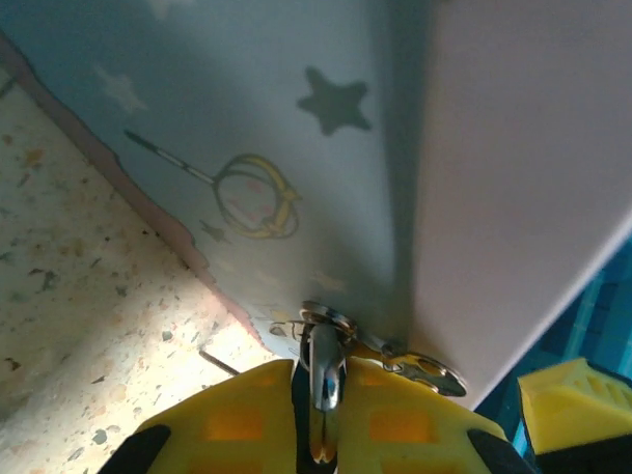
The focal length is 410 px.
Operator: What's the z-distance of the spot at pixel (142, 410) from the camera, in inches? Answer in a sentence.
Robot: The range from the camera to the spot at pixel (142, 410) is 4.1 inches.
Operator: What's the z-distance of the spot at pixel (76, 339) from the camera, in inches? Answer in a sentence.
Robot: In camera coordinates, the spot at pixel (76, 339) has a depth of 3.1 inches.
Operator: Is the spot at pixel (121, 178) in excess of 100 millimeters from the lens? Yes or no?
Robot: no
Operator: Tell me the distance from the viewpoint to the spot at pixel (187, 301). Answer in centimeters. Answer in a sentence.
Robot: The spot at pixel (187, 301) has a depth from the camera of 10.9 centimeters.
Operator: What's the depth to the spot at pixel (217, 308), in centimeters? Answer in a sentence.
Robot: The spot at pixel (217, 308) appears at a camera distance of 12.3 centimeters.
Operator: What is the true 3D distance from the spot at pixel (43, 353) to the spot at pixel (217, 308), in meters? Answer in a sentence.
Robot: The direct distance between the spot at pixel (43, 353) and the spot at pixel (217, 308) works out to 0.054 meters.
